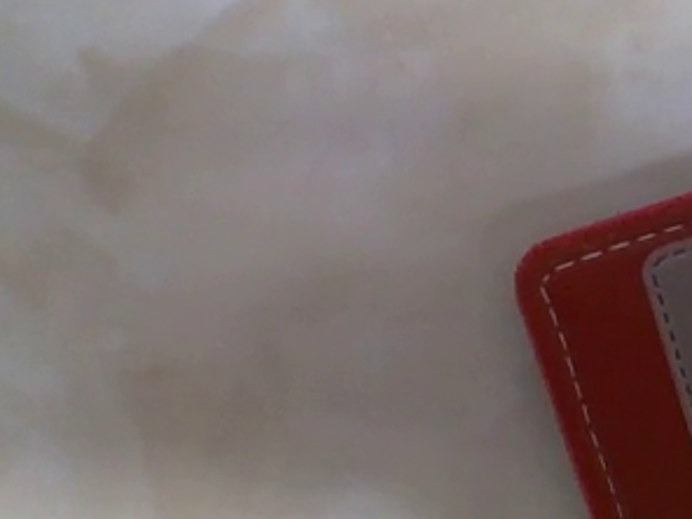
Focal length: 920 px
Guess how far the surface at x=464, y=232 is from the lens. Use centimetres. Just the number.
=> 10.8
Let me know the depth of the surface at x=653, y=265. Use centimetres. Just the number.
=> 10.5
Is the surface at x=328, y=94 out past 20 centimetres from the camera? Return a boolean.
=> false
